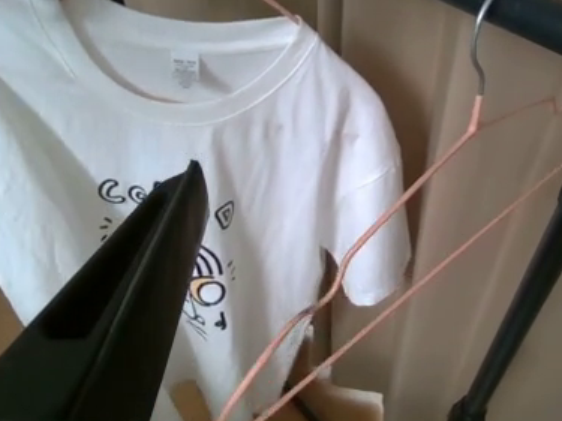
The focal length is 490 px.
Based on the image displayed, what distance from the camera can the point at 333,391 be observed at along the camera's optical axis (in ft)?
4.228

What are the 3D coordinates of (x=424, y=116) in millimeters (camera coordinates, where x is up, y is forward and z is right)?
(121, 594, 185)

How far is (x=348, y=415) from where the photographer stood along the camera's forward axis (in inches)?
48.92

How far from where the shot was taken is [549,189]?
1.656ft

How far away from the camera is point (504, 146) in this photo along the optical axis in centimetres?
52.4

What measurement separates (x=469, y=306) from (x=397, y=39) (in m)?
0.442

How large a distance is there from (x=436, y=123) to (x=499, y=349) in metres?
0.295

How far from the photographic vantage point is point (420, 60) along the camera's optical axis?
0.550 m

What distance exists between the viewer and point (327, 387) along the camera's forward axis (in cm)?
129.3

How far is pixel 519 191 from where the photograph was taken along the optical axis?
0.543 m

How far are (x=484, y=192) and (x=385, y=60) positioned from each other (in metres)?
0.211

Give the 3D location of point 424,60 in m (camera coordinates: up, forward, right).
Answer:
(0.177, 0.544, 0.170)

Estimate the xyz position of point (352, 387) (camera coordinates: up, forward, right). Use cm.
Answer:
(-47.6, 127.7, 19.6)

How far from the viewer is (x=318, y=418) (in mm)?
1245

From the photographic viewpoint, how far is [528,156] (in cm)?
50.6
